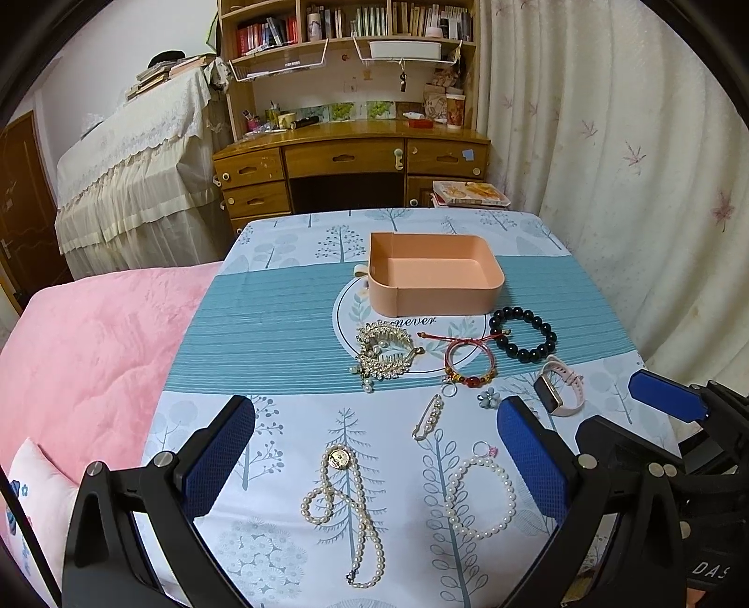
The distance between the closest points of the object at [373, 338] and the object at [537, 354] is 9.0 centimeters.
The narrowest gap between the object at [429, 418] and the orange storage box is 11.1 centimeters.
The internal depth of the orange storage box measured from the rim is 4.5 centimeters.
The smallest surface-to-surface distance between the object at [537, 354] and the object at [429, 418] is 10.1 centimeters.
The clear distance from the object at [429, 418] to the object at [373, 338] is 4.5 centimeters.
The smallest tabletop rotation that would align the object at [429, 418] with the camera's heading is 33 deg.
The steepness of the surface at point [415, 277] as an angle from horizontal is 1 deg.
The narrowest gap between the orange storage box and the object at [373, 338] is 1.1 centimeters.
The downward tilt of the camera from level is 44 deg.
